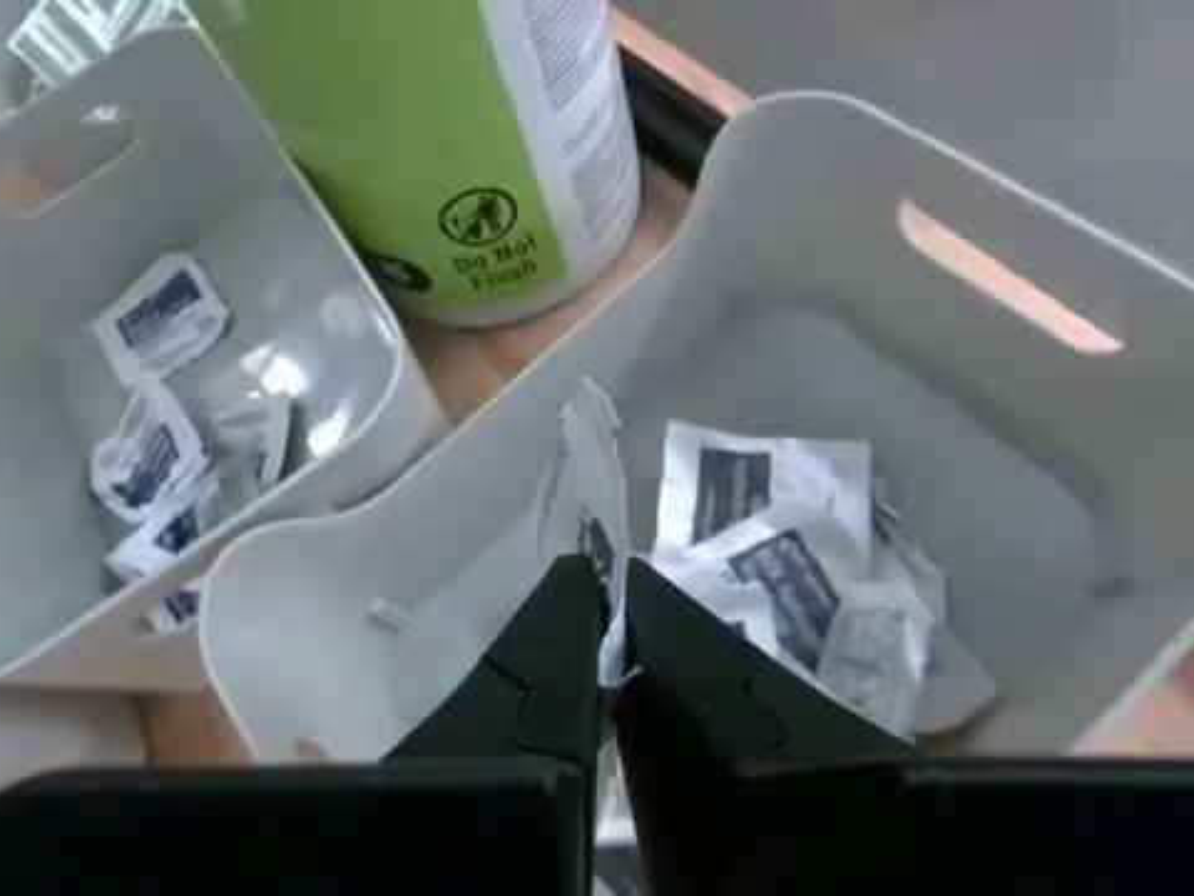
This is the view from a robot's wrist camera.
narrower than 0.02 metres, the small white packet @ column 160, row 327? Answer yes or no.
no
How far away does the small white packet @ column 160, row 327 sit from the point where this was shot, in meters? A rough figure will do.
0.32
